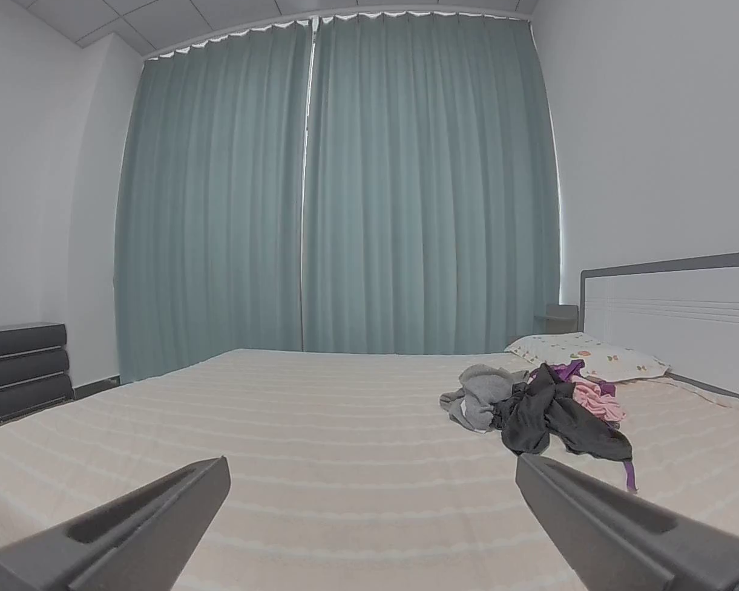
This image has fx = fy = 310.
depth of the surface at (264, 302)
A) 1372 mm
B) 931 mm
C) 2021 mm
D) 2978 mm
C
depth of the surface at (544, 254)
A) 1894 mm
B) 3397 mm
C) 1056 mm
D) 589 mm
A
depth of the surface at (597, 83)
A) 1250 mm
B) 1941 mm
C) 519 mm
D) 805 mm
A
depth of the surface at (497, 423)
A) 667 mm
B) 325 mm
A
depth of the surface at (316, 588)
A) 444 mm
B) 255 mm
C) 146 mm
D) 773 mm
B
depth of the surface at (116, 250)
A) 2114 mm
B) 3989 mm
A
